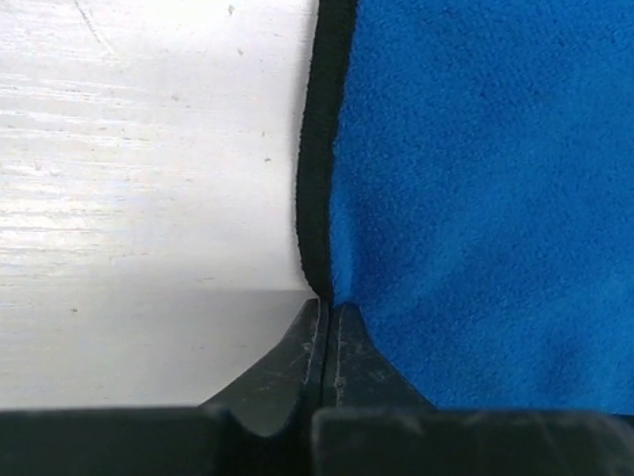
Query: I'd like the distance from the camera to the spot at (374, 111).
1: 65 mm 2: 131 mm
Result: 2
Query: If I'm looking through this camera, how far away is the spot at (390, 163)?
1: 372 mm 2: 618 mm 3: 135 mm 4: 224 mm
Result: 3
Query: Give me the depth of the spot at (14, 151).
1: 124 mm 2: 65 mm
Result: 1
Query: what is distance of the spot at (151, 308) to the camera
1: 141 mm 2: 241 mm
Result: 1
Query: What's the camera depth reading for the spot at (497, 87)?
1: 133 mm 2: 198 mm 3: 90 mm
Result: 1
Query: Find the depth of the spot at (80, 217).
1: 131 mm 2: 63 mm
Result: 1
